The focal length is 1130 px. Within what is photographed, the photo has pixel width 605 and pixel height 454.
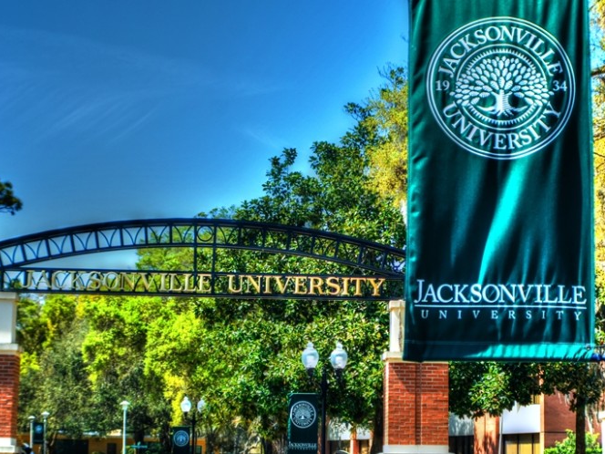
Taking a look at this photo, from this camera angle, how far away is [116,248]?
21820 millimetres

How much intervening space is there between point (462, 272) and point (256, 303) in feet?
93.6

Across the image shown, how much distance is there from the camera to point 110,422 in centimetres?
6374

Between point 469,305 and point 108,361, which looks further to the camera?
point 108,361

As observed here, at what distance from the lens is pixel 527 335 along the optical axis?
680 centimetres

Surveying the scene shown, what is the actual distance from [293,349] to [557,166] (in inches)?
1047

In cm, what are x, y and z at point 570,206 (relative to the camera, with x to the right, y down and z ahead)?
(164, -13, 682)

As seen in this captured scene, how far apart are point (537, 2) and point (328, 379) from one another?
26007mm

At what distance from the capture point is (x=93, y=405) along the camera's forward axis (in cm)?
6362

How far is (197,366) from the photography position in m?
48.2

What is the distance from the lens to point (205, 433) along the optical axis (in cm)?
6679

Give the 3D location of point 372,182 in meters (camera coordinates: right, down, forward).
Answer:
(2.22, -1.41, 35.85)

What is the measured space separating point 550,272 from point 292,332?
87.2 ft

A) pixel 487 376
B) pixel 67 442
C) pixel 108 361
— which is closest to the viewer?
pixel 487 376

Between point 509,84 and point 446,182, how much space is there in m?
0.74

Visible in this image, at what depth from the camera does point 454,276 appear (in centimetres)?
679

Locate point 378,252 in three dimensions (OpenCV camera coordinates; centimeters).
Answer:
(155, 51, 2287)

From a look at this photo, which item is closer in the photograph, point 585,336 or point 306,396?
point 585,336

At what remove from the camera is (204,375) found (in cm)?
4566

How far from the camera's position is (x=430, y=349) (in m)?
6.81

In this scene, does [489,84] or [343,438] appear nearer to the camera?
[489,84]

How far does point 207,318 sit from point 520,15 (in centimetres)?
3100

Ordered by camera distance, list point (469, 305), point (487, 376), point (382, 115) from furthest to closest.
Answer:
1. point (382, 115)
2. point (487, 376)
3. point (469, 305)
